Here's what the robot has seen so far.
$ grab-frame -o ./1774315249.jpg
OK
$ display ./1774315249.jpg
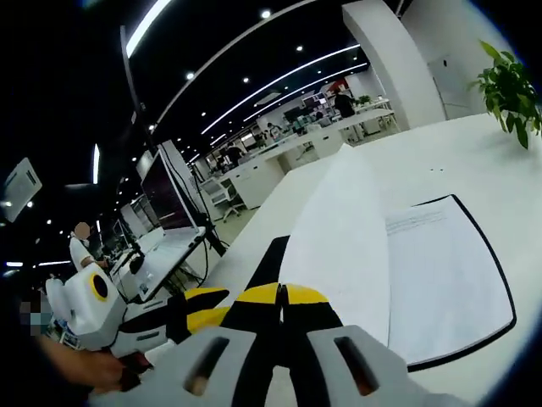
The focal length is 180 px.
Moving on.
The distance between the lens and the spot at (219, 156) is 5.03 meters.
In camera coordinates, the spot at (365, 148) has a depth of 0.81 meters.
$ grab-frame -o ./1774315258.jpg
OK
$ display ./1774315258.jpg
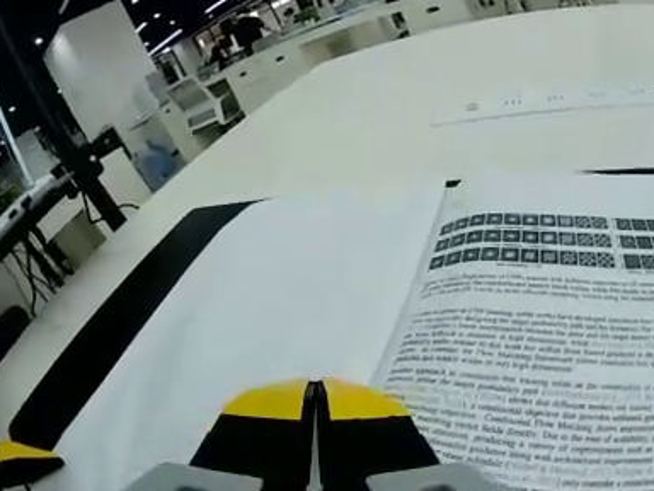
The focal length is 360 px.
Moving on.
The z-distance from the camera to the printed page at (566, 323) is 0.11 meters.
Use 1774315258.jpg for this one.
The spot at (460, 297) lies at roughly 0.14 meters from the camera.
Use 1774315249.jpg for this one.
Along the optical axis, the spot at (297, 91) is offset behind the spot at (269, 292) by 4.98 meters.
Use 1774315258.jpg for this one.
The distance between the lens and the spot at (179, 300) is 0.25 meters.
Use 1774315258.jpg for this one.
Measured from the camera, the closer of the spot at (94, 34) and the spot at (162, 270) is the spot at (162, 270).
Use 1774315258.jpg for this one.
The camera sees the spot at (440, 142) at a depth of 0.28 meters.
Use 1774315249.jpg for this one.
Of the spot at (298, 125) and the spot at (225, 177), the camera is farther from the spot at (298, 125).
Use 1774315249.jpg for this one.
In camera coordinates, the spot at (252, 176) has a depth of 2.70 meters.
